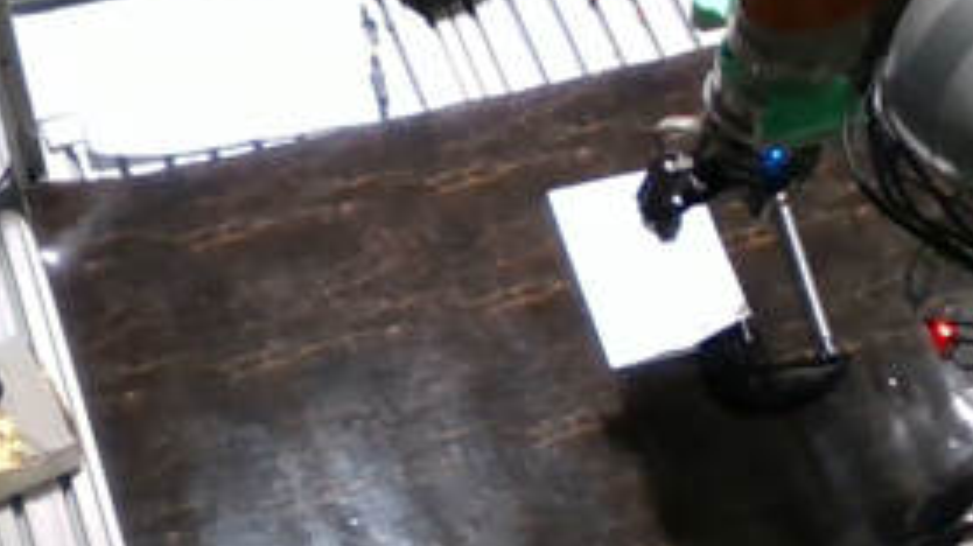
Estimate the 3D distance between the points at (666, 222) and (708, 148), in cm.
9.6
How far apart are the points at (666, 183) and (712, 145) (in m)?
0.046
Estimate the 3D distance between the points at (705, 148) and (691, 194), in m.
0.050
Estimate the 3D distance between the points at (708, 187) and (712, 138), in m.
0.055
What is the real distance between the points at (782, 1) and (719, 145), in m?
0.192
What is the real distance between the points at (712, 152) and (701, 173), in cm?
2.6
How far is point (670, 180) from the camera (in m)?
1.232
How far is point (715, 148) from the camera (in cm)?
121.5
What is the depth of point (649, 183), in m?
1.263
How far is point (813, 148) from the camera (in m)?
1.267
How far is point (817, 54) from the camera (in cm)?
107.0
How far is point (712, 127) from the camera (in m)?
1.209
